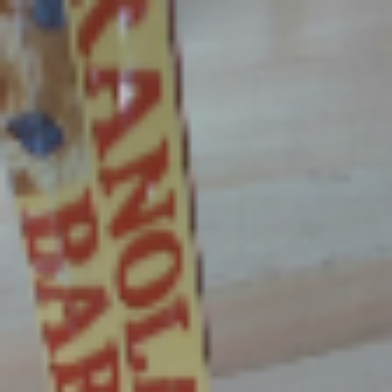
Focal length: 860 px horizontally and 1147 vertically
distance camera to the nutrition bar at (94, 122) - 0.157 m
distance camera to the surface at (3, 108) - 0.151 m
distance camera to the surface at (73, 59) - 0.151 m
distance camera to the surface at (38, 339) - 0.333 m
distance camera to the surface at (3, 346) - 0.329 m
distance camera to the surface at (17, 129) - 0.154 m
